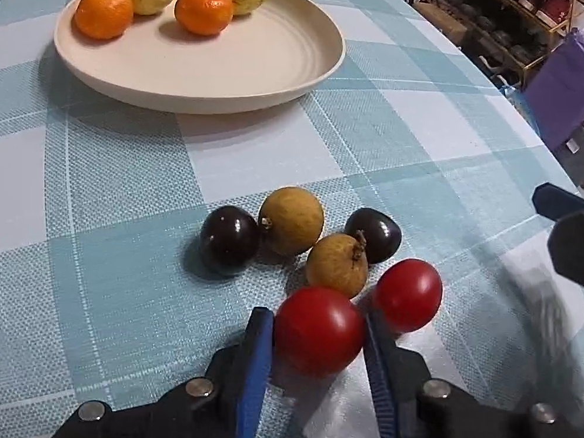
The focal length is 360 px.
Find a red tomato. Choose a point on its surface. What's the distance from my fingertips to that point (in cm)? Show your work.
Where the fingertips would meet: pixel (318, 319), depth ≈ 13.1 cm
Red tomato: pixel (320, 328), depth ≈ 11.2 cm
Forward = object depth - fingertip depth = 11.2 - 13.1 = -1.9 cm
Right of the fingertips ≈ 0.0 cm
Down from the fingertips ≈ -0.2 cm
Distance = √(forward² + right² + down²) = √((-1.9)² + 0.0² + (-0.2)²) = 1.9 cm
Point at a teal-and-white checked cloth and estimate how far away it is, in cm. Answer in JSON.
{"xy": [32, 214], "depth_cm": 12.1}
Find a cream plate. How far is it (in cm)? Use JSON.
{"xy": [274, 54], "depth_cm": 23.2}
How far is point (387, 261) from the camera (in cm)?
17.1
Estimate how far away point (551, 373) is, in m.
0.168
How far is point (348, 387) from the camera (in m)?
0.132
